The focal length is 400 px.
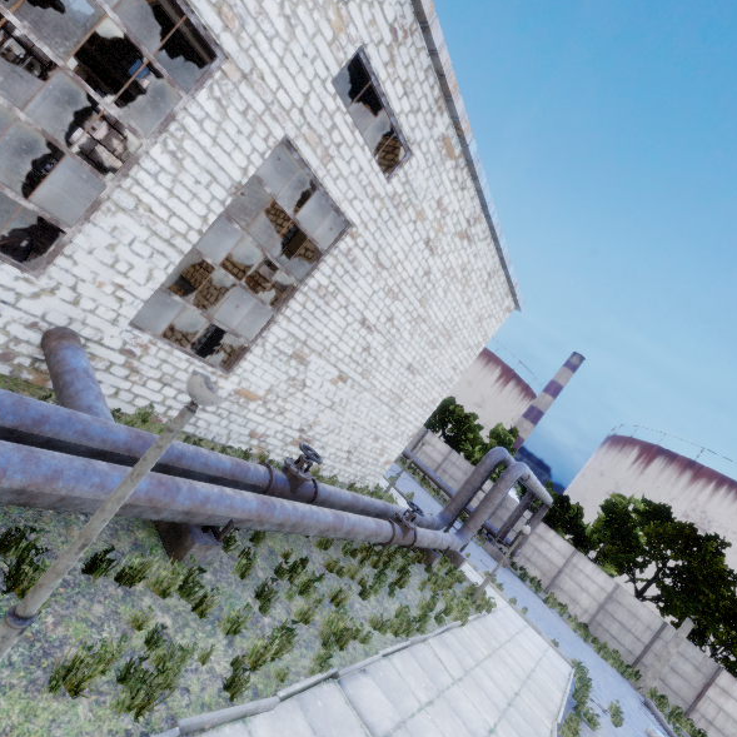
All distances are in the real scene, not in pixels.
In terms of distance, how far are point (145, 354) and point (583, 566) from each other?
102 ft

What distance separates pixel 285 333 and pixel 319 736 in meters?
8.14

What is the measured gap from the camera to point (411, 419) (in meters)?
17.8

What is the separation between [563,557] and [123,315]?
31.5 metres

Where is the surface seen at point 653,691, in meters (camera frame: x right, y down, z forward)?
(16.32, 18.44, 23.35)

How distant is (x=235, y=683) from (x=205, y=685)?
0.35 m

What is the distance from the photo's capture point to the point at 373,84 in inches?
355

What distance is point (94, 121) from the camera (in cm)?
3946

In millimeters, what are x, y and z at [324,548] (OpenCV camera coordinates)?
(-1086, 4452, 10054)

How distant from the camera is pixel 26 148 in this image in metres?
18.9

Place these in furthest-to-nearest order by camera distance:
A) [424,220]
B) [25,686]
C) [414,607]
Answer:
1. [424,220]
2. [414,607]
3. [25,686]

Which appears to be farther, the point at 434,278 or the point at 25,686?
the point at 434,278

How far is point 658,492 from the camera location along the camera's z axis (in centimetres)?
7894

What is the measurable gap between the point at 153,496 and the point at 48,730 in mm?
2197

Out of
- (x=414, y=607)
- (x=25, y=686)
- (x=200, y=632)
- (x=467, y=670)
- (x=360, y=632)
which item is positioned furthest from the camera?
(x=414, y=607)

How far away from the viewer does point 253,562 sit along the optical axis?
22.8ft

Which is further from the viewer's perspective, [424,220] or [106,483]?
[424,220]

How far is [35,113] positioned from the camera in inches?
719

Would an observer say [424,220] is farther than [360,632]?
Yes

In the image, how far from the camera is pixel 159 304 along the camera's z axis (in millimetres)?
15365

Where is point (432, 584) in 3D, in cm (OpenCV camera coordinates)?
(203, 685, 1290)

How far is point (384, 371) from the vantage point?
48.2ft

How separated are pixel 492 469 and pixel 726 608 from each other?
20306mm
